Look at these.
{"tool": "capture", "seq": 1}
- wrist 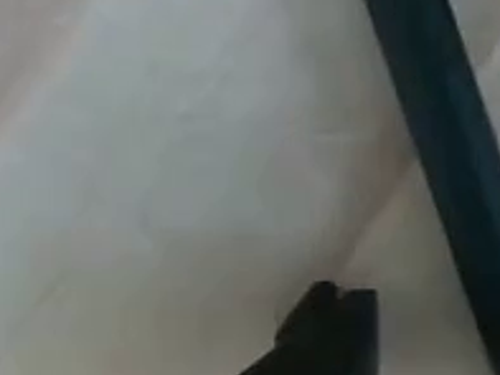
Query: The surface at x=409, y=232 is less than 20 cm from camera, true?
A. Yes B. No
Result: A. Yes
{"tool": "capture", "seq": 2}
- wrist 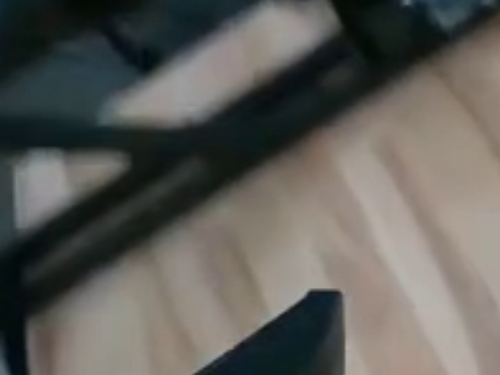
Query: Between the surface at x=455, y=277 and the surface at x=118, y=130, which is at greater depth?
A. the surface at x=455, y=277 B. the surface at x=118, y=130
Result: B. the surface at x=118, y=130
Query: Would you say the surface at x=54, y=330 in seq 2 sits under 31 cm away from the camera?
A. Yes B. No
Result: B. No
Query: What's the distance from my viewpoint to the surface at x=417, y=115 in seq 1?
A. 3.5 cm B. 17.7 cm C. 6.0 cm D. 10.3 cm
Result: D. 10.3 cm
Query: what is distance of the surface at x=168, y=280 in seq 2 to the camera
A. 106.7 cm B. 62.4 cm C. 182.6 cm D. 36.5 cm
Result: B. 62.4 cm
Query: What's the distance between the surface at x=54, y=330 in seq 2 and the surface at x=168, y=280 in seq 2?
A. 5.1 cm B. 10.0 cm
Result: B. 10.0 cm
